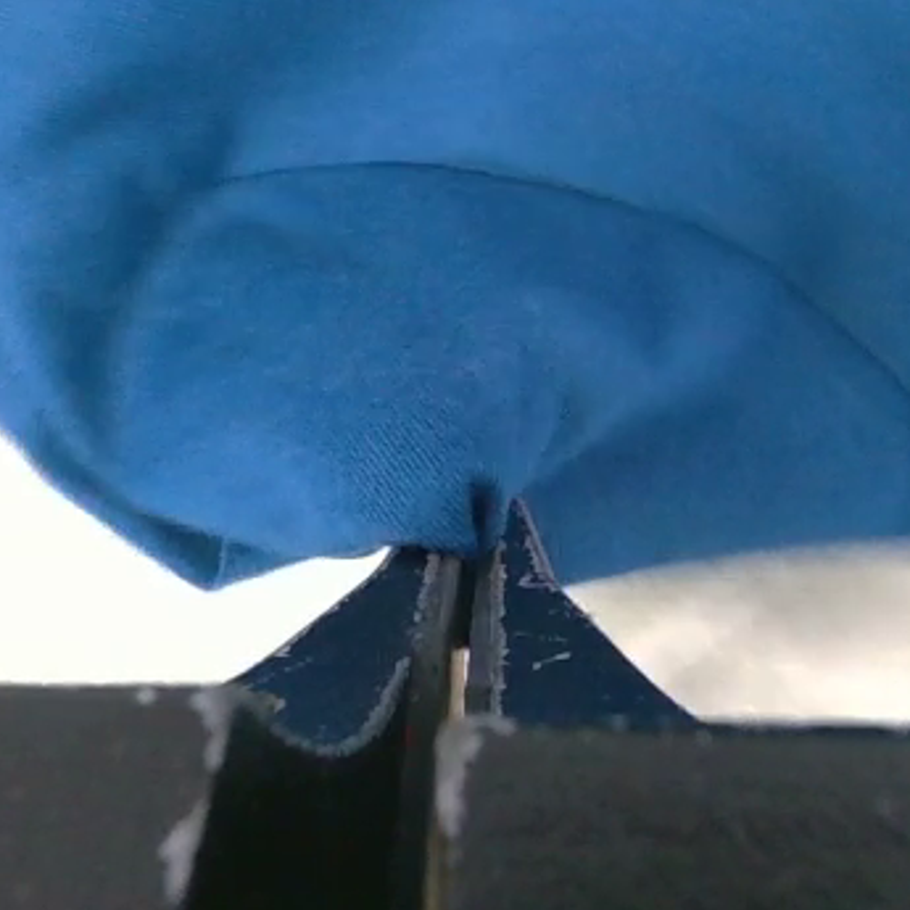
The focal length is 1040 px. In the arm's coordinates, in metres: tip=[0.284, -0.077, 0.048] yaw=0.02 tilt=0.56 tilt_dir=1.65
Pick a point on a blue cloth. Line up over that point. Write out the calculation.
Blue cloth: pixel (449, 362)
Where the gripper would land: (501, 422)
Error right in the image ≈ -0.006 m
Error up in the image ≈ 0.021 m
Image right, in the arm's axes = (cos(yaw), sin(yaw)) = (cos(0.02), sin(0.02)) = (1.000, 0.020)
Image up, in the arm's axes = (-sin(yaw), cos(yaw)) = (-0.020, 1.000)
Move = error right · image right + error up · image up = -0.006 · (1.000, 0.020) + 0.021 · (-0.020, 1.000) = (-0.006, 0.021) m
Target = tip + move = (0.284, -0.077) + (-0.006, 0.021) = (0.278, -0.056) m
Length of the move = √((-0.006)² + 0.021²) = 0.022 m
Lined up before the move (within 0.02 m)? 0.022 ≥ 0.02, so no
